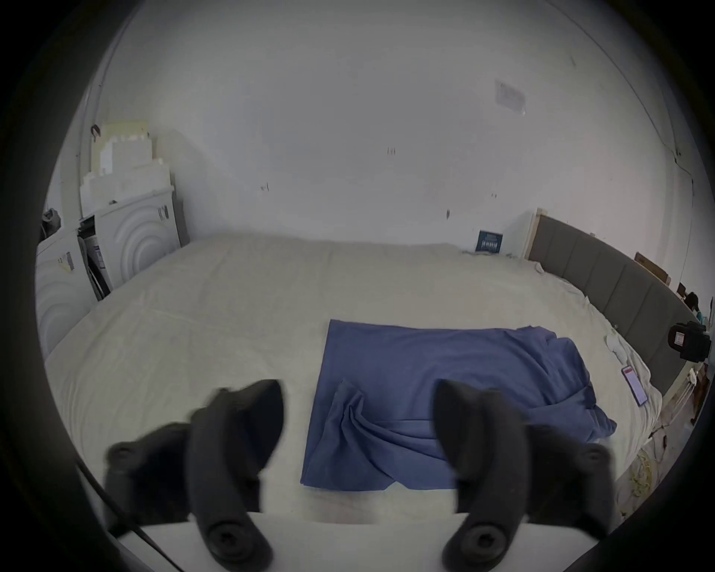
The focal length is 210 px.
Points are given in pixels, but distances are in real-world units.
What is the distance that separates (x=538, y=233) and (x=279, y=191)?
147.3cm

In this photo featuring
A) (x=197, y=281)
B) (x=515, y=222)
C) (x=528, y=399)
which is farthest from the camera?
(x=515, y=222)

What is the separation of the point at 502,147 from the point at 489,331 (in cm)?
105.2

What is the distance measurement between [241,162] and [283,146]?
9.85 inches

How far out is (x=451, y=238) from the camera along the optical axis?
108.6 cm

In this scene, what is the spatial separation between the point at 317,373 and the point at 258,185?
1027mm

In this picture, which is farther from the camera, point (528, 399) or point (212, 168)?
point (212, 168)

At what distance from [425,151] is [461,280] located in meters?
0.671

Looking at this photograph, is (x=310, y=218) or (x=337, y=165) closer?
(x=337, y=165)

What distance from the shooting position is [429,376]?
0.351 m

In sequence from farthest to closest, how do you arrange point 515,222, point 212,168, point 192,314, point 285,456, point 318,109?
1. point 515,222
2. point 212,168
3. point 318,109
4. point 192,314
5. point 285,456

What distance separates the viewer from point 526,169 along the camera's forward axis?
845 mm

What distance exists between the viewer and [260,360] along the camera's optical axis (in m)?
0.356

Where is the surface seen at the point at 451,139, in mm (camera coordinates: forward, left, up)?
(825, -471, 741)

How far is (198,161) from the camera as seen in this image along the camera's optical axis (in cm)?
85.5

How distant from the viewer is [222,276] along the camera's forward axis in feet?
2.017

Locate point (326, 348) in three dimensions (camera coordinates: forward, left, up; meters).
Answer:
(0.397, 0.063, -0.121)

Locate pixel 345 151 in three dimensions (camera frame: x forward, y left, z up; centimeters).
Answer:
(88.4, 6.3, 65.3)

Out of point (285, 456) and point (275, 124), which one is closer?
point (285, 456)

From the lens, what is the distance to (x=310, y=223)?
1.061 meters

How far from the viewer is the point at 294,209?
3.363ft

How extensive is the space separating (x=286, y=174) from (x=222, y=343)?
35.17 inches

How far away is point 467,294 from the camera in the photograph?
616 millimetres
